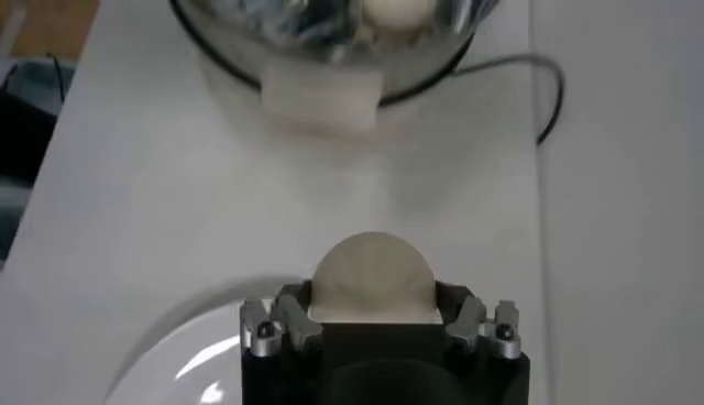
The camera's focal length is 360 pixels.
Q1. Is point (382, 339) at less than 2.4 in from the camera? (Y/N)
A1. N

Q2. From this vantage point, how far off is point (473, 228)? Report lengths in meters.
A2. 0.46 m

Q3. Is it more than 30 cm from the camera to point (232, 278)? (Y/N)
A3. Y

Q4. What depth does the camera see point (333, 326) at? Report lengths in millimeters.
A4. 162 mm

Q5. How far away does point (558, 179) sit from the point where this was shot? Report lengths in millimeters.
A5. 462 mm

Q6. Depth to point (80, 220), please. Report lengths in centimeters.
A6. 38 cm

